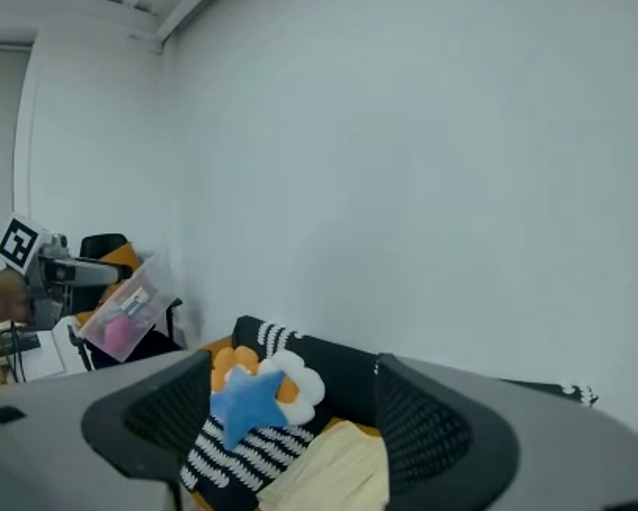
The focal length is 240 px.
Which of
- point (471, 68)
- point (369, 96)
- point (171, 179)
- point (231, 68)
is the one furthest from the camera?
point (171, 179)

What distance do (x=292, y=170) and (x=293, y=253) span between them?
375 mm

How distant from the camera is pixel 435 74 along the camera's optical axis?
64.0 centimetres

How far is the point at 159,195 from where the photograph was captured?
159.4 cm

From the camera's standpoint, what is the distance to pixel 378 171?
81.2 centimetres

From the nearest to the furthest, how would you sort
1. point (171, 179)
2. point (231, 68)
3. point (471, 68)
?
point (471, 68)
point (231, 68)
point (171, 179)

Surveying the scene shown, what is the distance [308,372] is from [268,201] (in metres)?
0.801

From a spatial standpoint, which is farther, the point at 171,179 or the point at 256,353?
the point at 171,179

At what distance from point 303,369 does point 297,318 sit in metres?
0.237

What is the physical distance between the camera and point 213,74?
120.6 centimetres

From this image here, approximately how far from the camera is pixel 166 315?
140.1 centimetres

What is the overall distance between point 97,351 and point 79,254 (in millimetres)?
679

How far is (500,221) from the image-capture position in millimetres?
635

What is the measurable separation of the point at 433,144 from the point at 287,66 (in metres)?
0.779

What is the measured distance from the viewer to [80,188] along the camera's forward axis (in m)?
1.105

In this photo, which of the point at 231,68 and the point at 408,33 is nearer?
the point at 408,33

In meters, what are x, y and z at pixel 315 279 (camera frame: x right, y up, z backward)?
(-0.013, -0.106, -1.030)

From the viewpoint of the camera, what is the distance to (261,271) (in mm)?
1206

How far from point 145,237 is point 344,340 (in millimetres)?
1594

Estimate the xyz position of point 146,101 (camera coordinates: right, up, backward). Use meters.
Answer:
(-1.389, 1.254, -1.407)

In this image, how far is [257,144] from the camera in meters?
1.090

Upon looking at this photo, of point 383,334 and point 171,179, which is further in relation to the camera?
point 171,179

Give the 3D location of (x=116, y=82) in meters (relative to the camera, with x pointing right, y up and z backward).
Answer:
(-1.547, 1.336, -1.175)
